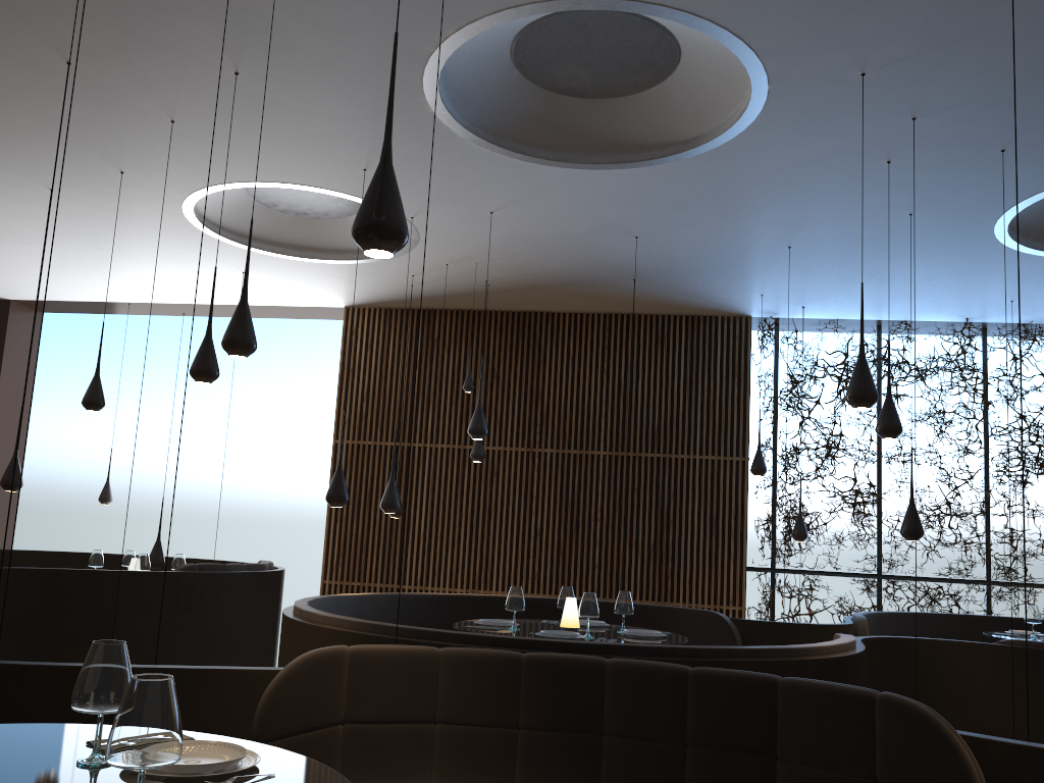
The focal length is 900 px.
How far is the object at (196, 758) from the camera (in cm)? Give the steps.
Opposite edges: (147, 772), (258, 756)
Actual size ≈ 28.3 cm
Size in pixels = sqrt((258 - 147)^2 + (772 - 756)^2) = 112 px
Depth = focal length * actual size / size in pixels = 900 * 28.3 / 112 = 227.4 cm
